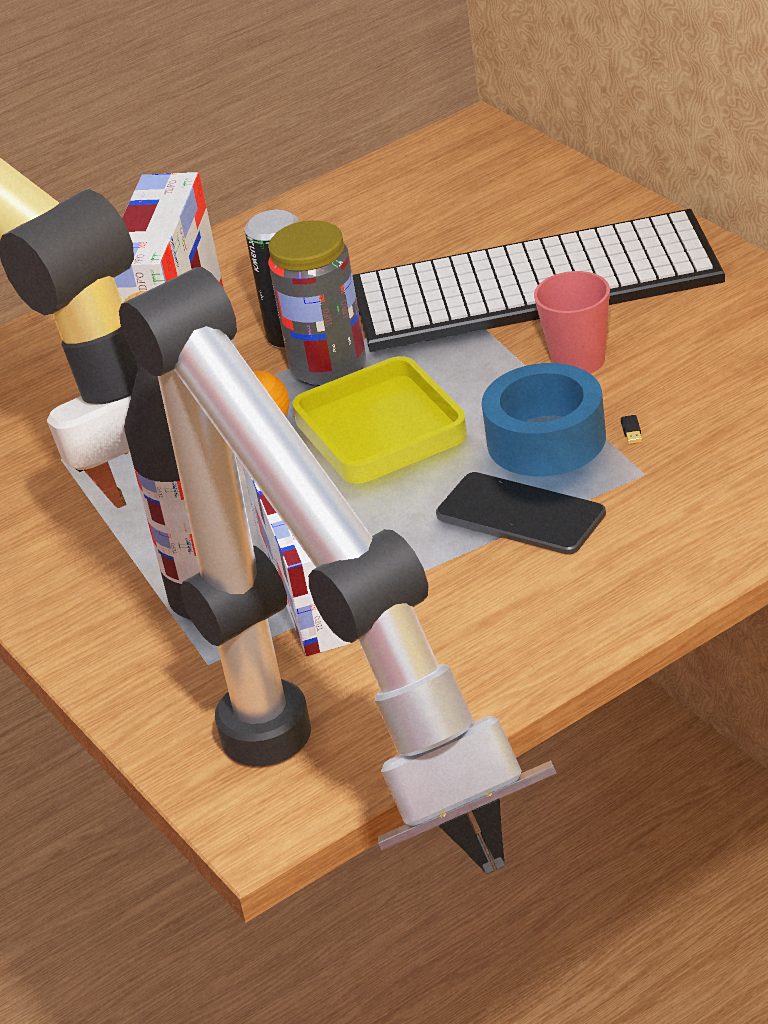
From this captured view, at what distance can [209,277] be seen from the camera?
1.559m

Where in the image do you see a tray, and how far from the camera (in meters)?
(379, 419), 2.143 meters

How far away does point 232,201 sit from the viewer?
13.300ft

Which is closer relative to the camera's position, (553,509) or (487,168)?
(553,509)

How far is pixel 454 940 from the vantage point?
2631 millimetres

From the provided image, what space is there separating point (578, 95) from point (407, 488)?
1.999 feet

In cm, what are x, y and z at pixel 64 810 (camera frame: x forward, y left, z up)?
(288.8, 40.5, -37.8)

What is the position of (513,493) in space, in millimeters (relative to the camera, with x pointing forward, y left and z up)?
(2017, -115, 16)

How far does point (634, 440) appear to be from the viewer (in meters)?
2.060

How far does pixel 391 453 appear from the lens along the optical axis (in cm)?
206.9

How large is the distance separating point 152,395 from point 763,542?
531 millimetres

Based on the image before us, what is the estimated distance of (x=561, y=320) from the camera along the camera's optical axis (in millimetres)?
2113

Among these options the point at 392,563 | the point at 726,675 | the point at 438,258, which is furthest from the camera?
the point at 726,675

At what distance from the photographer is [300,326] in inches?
85.05

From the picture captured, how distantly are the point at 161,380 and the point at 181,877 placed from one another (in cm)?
130.0

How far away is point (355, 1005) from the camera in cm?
257.5

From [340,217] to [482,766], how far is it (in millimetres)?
1044
